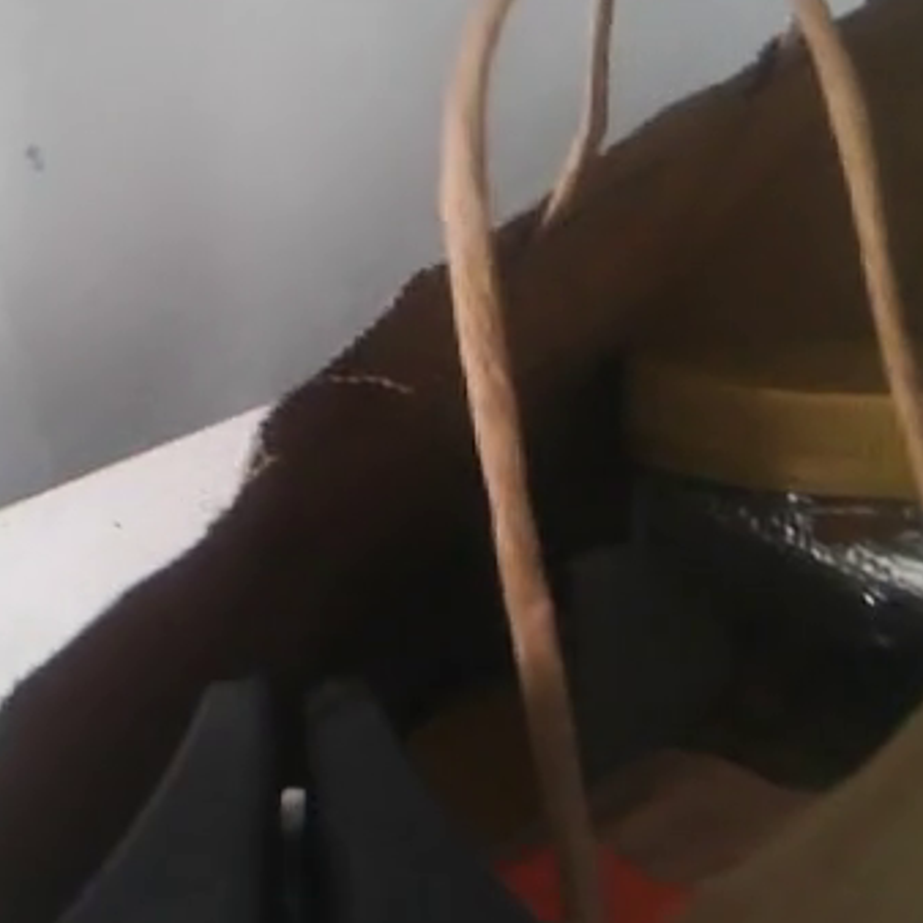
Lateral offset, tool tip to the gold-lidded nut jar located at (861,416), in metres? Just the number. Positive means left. -0.105
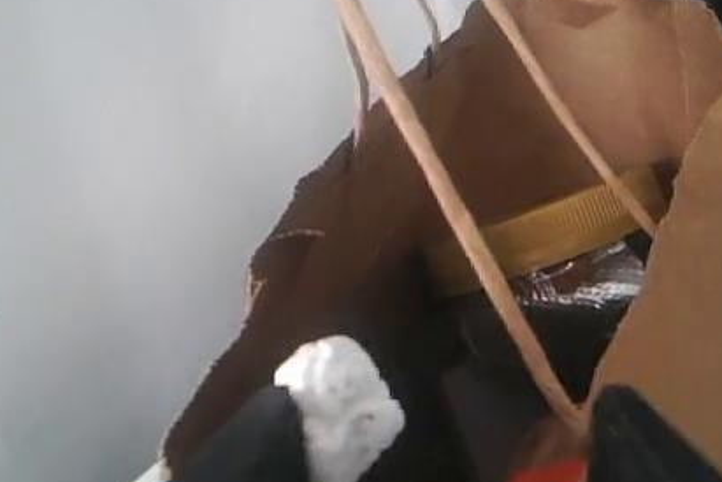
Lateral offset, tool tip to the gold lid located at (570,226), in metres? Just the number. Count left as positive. -0.044
